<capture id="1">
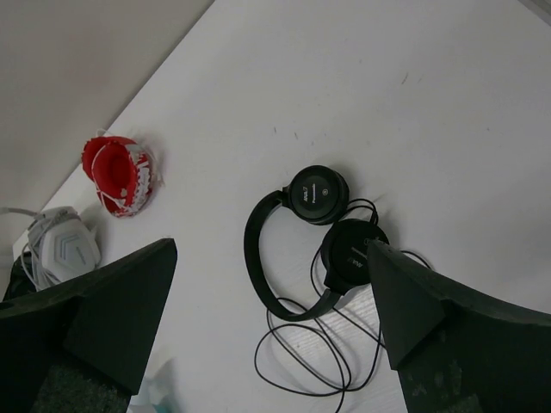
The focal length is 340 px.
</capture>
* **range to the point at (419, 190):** 0.356 metres
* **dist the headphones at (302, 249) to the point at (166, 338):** 0.280 metres
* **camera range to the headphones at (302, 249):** 0.422 metres
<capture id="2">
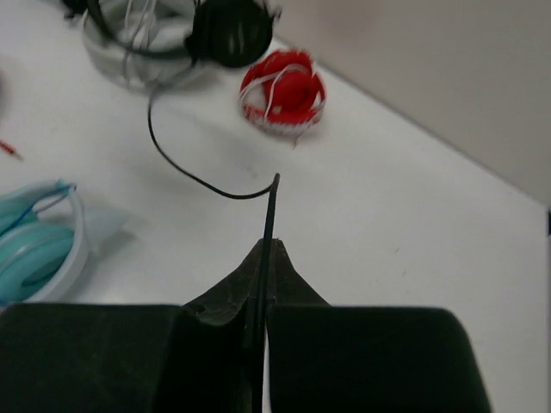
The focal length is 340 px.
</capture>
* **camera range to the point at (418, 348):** 0.031 metres
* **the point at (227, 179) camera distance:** 0.505 metres
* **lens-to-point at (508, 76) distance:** 0.549 metres
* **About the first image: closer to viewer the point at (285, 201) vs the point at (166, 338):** the point at (285, 201)
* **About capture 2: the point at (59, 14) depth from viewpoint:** 0.550 metres
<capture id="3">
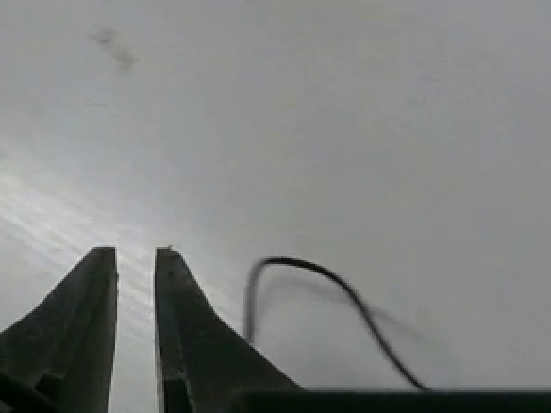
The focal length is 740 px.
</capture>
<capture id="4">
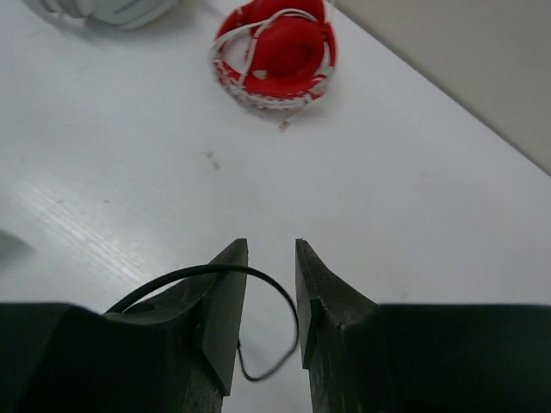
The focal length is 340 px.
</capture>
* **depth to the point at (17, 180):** 0.318 metres
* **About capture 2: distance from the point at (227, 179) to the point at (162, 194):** 0.096 metres
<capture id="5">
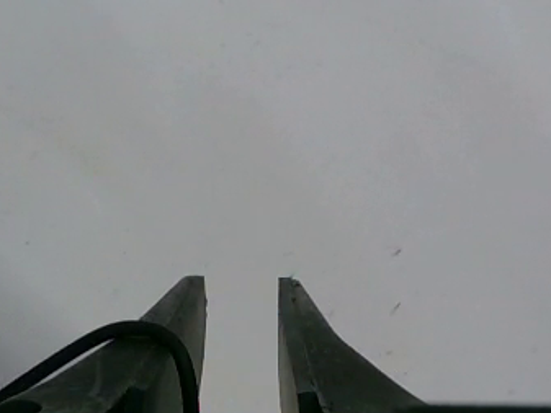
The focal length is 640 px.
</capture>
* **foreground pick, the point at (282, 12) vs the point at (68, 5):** the point at (68, 5)
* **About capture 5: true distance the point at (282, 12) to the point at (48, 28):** 0.146 metres
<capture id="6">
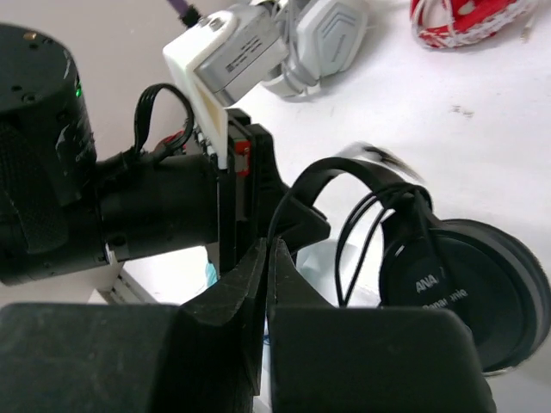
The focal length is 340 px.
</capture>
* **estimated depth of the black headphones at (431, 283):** 0.149 metres
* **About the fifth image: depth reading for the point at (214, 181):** 0.368 metres
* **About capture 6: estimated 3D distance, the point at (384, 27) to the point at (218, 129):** 0.422 metres
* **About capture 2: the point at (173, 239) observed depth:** 0.440 metres
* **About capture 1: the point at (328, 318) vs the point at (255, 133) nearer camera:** the point at (328, 318)
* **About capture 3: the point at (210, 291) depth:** 0.293 metres
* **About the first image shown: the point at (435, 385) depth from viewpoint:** 0.083 metres
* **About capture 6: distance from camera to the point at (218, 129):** 0.159 metres
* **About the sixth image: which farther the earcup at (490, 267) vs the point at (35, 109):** the earcup at (490, 267)
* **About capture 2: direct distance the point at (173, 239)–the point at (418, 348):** 0.438 metres
